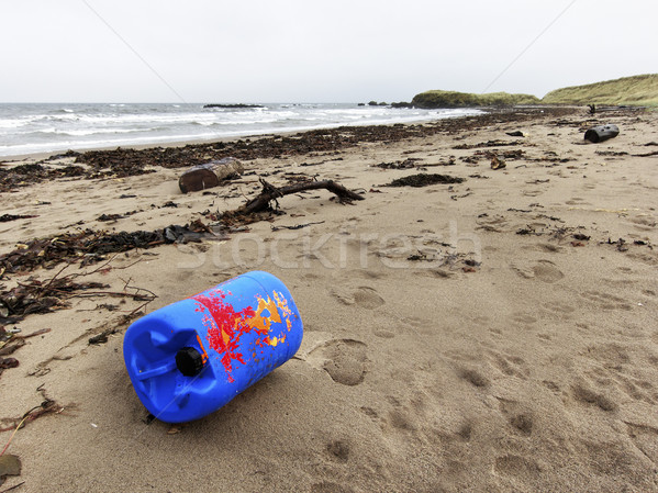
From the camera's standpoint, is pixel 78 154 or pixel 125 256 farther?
pixel 78 154

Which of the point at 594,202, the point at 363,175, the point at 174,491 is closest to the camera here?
the point at 174,491

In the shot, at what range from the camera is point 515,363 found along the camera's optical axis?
6.41ft

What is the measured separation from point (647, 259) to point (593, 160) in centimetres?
456

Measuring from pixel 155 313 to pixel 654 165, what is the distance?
7.54 meters

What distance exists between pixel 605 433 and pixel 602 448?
93 mm

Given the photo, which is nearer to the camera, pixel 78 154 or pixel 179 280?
pixel 179 280

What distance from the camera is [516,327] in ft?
7.39

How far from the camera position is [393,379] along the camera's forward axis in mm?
1888

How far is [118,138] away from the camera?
53.1 ft

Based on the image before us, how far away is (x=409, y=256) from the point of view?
3281mm

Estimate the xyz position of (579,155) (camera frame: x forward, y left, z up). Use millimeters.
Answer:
(7172, -5005, 1823)

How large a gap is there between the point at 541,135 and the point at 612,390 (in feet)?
36.7

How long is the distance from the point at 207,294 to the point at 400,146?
10497mm

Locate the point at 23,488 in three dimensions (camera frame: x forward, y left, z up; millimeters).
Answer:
(1343, 1146, -907)

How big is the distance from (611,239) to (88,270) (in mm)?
4688

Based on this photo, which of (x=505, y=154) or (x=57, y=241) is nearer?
(x=57, y=241)

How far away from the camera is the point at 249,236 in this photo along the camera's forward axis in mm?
3969

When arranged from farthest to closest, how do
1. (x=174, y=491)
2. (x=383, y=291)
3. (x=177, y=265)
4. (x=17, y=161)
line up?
(x=17, y=161)
(x=177, y=265)
(x=383, y=291)
(x=174, y=491)

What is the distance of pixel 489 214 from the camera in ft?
13.4

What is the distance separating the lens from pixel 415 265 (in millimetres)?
3142

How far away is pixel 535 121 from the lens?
17595mm

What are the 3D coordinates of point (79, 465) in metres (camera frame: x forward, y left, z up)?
(1.44, 1.00, -0.88)
